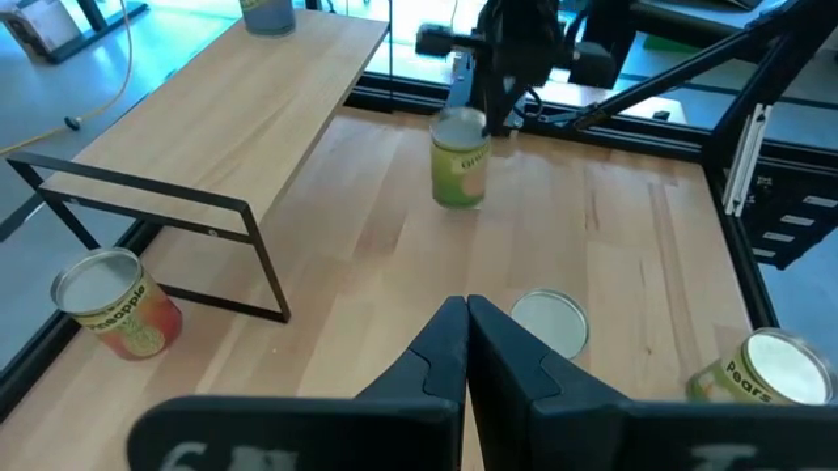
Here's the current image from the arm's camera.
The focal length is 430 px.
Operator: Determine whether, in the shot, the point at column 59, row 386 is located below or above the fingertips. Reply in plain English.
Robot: The point at column 59, row 386 appears below the fingertips in the shot.
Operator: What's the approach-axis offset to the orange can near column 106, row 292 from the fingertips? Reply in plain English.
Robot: Close to 222 mm.
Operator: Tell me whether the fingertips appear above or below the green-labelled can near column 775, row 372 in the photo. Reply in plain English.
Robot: In the photo, the fingertips are above the green-labelled can near column 775, row 372.
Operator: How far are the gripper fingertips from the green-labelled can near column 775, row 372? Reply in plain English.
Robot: The green-labelled can near column 775, row 372 is 372 mm away.
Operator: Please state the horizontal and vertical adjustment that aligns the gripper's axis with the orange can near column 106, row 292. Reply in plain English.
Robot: Shift 280 mm to the left and 109 mm down.
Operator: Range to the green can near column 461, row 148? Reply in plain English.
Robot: The depth is 471 mm.
